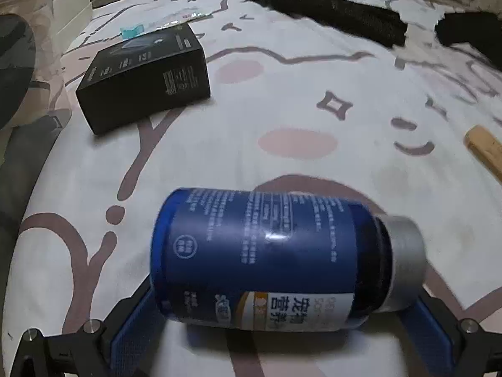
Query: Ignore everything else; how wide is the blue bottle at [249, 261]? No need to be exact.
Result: 2 in
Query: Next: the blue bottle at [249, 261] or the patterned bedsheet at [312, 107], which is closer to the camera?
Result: The blue bottle
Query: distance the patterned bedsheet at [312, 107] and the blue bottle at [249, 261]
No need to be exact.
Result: 6 in
